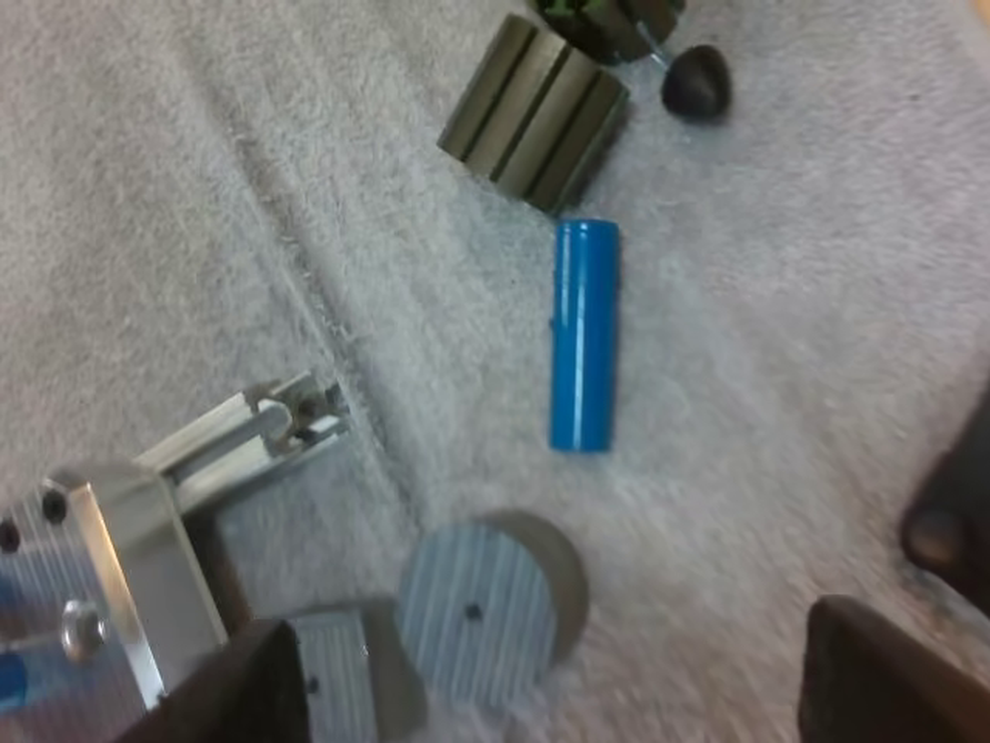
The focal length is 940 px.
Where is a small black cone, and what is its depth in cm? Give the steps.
Position in the image: (696, 92)
Endpoints: (696, 47), (696, 118)
Apparent size = 118 − 47 = 71 px
Real size ≈ 1.8 cm
Depth = focal length × real size / apparent size = 940 × 1.8 / 71 = 23.8 cm
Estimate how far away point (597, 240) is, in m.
0.263
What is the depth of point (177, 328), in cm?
34.0
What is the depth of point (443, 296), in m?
0.298
